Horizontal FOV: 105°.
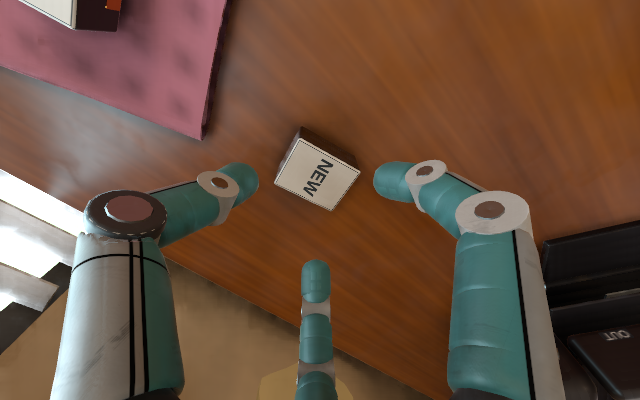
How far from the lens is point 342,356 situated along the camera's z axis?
403mm

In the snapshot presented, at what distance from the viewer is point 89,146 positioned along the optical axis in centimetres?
19.2

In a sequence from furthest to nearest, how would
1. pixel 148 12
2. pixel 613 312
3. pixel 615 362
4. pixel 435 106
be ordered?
pixel 613 312, pixel 615 362, pixel 435 106, pixel 148 12

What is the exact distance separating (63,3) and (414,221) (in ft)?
0.852

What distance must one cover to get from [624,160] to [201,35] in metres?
0.332

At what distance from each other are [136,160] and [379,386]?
1.582ft

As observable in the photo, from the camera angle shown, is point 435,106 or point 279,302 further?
point 279,302

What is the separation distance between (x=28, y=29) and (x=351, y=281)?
1.013 feet

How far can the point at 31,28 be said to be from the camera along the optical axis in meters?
0.143

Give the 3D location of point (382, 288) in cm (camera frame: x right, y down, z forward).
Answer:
(7.2, 10.2, 28.5)

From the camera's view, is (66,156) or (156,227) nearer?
(156,227)

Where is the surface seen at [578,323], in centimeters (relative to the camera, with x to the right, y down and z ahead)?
(26.3, 12.6, 25.3)

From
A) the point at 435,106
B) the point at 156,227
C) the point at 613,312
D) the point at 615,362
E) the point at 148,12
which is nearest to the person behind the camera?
the point at 156,227

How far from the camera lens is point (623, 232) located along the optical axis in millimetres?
236

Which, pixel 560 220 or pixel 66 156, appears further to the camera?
pixel 560 220

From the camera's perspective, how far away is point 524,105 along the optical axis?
18.1 cm

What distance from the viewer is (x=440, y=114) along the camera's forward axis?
0.183m

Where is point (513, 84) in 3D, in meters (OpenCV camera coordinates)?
(0.135, -0.081, 0.173)

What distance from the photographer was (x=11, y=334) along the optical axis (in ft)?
0.759

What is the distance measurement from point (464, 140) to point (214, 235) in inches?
9.22

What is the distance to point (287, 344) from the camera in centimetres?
34.1

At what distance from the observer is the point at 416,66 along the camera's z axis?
167 millimetres

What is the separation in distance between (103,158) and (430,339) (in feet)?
1.383
